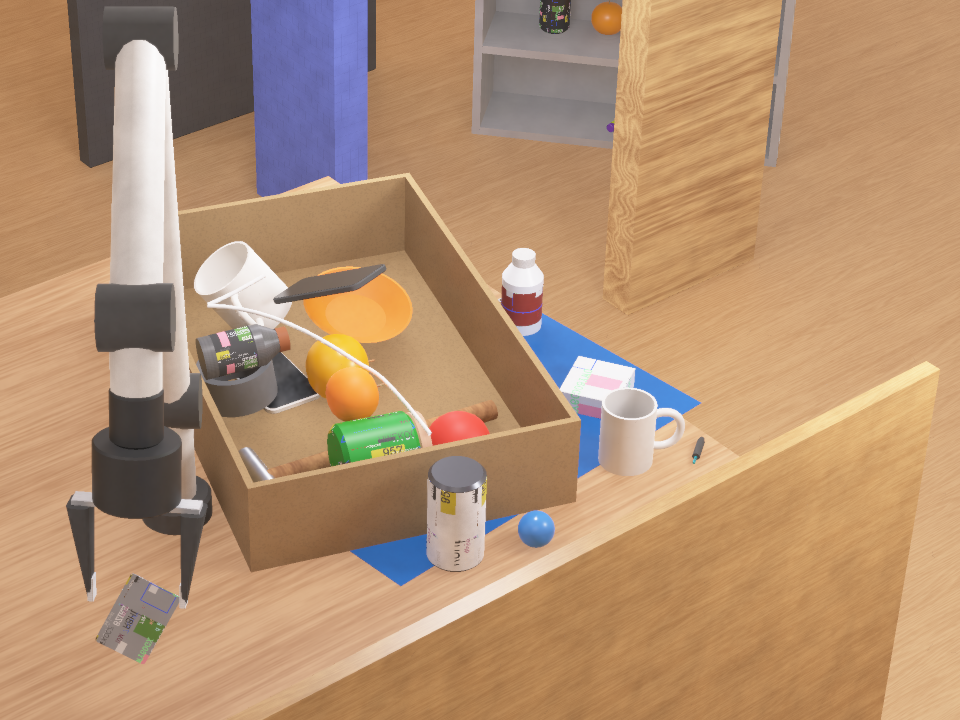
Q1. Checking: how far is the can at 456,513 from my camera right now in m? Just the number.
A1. 2.59

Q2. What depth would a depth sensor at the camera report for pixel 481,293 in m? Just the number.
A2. 2.92

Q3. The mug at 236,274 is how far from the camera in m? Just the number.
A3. 3.02

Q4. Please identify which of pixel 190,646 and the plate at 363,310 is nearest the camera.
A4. pixel 190,646

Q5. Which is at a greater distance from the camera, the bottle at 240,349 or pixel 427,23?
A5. pixel 427,23

